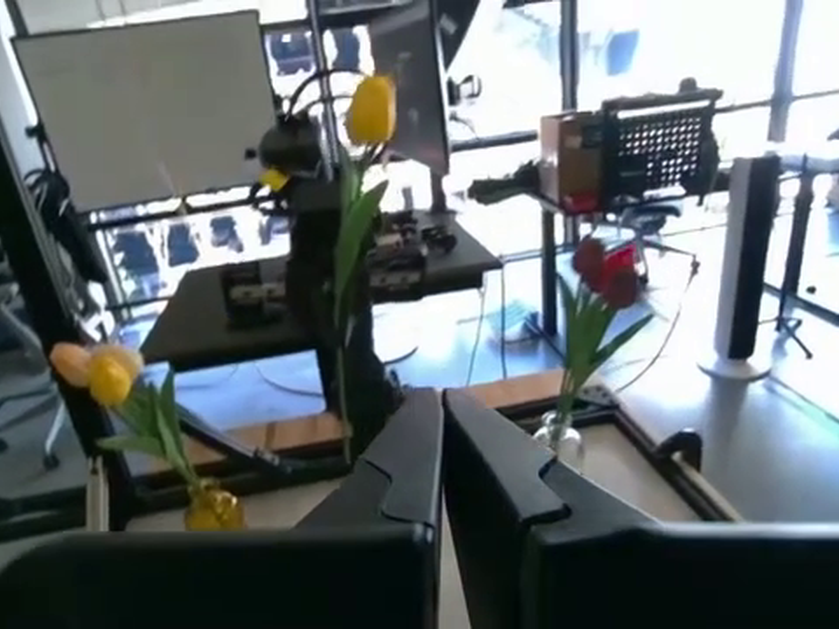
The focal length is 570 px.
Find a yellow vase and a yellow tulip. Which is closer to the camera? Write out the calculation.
Yellow vase: pixel (215, 514), depth ≈ 61.7 cm
Yellow tulip: pixel (371, 116), depth ≈ 38.9 cm
Compare the depths: 38.9 < 61.7
Closer: yellow tulip
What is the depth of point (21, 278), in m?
0.657
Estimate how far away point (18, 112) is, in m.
2.958
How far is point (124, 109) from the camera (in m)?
2.972
